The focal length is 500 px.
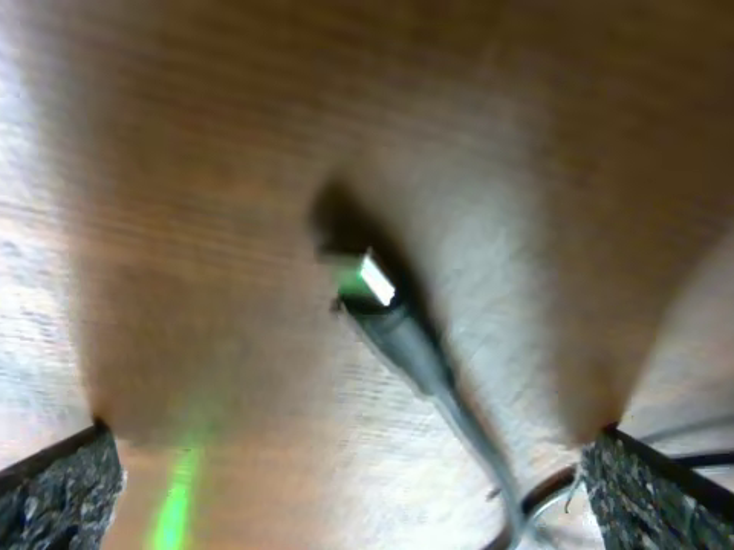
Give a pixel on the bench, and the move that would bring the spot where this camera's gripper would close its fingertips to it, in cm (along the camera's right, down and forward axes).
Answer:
[179, 182], offset (-1.8, -4.4, -4.3)

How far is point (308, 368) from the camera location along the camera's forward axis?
0.078m

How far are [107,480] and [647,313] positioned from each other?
0.095 m

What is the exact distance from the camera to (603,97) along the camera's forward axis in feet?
0.146

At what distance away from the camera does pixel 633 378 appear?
0.259 feet

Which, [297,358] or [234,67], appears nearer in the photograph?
[234,67]

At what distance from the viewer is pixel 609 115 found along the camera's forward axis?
0.046 meters

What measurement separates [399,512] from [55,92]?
119 millimetres

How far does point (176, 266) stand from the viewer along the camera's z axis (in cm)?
6.1

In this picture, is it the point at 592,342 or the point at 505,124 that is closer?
the point at 505,124

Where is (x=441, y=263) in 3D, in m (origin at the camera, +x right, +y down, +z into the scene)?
(0.009, -0.001, 0.060)

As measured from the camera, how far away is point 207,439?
0.318 feet

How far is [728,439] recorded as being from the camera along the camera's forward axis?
94mm

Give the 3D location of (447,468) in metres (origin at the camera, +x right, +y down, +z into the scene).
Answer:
(0.017, 0.041, 0.105)

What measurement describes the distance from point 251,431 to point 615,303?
0.067m

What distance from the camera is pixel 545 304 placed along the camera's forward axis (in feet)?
0.216

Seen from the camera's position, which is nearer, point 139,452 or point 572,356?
point 572,356

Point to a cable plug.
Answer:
(366, 286)

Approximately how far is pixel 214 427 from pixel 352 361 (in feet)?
0.114
